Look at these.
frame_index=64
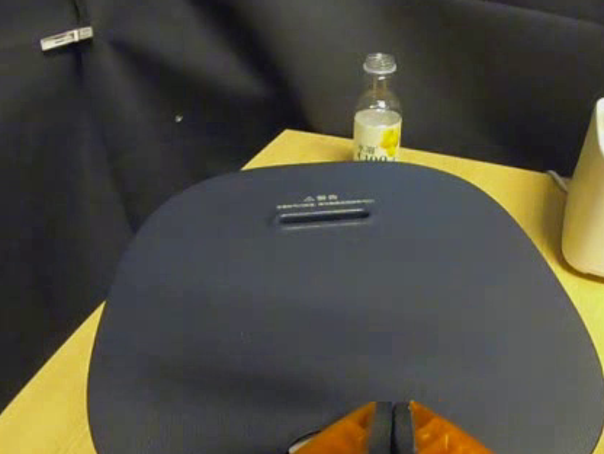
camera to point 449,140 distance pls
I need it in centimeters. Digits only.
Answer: 68.7
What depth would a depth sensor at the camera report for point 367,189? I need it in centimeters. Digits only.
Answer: 24.8
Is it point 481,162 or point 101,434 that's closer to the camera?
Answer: point 101,434
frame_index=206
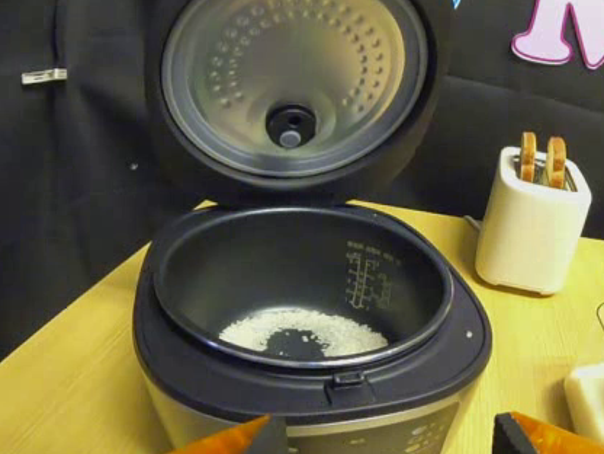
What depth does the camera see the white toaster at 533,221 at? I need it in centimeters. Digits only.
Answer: 51.4
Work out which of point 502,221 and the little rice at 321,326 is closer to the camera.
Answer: little rice at 321,326
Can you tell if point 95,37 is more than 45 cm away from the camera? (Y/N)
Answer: Y.
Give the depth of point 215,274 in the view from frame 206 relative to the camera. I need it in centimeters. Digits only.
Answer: 38.4
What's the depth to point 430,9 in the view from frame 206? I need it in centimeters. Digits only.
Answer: 29.4
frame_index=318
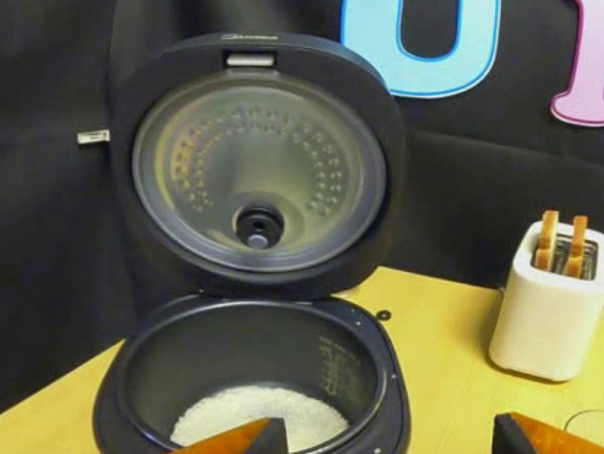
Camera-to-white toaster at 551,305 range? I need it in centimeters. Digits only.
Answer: 46.1
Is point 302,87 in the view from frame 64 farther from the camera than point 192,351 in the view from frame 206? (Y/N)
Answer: Y.
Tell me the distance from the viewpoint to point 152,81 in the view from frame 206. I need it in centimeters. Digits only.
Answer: 32.4
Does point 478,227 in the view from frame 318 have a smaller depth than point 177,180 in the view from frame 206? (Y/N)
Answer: N.
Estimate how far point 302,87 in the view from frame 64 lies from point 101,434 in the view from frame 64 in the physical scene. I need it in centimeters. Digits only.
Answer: 67.8
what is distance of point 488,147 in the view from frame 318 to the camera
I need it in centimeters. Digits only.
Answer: 71.2
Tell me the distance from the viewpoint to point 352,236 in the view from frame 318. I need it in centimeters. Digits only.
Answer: 40.3
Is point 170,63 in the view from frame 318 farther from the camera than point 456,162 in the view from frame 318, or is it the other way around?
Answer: point 456,162 in the view from frame 318
